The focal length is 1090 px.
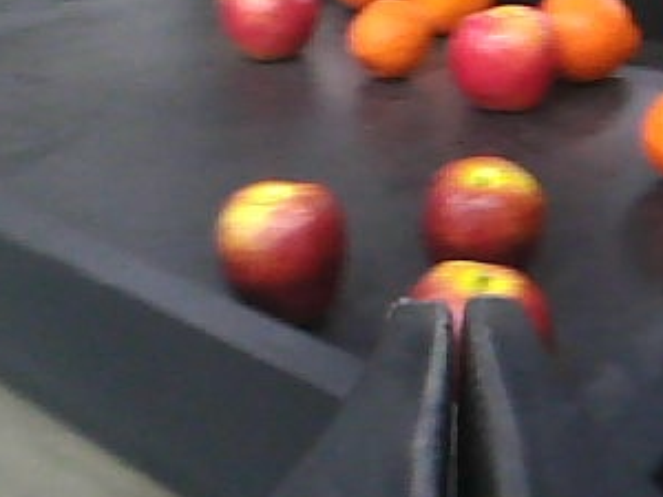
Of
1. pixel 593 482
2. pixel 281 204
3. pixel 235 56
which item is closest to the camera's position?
pixel 593 482

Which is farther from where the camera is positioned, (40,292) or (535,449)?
(40,292)

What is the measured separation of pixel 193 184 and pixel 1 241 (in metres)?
0.224

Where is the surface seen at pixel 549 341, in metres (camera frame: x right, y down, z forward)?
(0.106, 0.046, 0.536)

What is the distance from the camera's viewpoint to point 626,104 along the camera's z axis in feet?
3.044

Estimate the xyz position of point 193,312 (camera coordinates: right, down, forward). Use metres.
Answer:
(-0.064, 0.029, 0.531)

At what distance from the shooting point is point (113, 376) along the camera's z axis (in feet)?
1.967

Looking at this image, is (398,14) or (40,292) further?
(398,14)

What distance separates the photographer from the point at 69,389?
64.9cm

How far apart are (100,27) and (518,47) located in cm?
56.9

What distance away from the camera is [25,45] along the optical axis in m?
1.217

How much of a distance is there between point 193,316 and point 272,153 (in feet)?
1.262

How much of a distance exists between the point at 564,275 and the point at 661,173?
0.476 feet

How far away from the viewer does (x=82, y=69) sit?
1127mm

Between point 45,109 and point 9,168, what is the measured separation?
132 mm

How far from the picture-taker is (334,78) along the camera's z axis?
3.450ft

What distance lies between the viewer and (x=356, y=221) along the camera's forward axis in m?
0.767

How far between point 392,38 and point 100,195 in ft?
1.016

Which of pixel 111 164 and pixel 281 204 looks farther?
pixel 111 164

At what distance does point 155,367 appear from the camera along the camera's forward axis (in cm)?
56.0

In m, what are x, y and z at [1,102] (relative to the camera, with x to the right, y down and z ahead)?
(-0.306, -0.138, 1.053)

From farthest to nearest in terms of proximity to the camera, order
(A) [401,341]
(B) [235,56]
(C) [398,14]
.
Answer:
(B) [235,56], (C) [398,14], (A) [401,341]

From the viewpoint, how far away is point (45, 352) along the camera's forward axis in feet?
2.146
